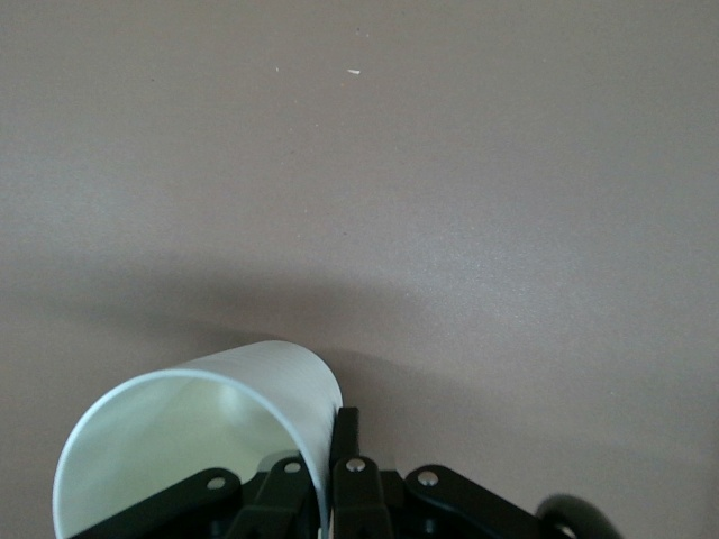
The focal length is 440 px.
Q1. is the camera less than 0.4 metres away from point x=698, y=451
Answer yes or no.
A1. Yes

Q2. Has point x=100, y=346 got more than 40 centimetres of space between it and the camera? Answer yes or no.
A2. No

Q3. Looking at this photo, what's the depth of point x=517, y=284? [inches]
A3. Approximately 8 inches

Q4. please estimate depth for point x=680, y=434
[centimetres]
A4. Approximately 20 centimetres

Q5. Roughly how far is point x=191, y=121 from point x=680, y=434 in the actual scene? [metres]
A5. Approximately 0.28 metres

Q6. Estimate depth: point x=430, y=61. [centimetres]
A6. Approximately 22 centimetres

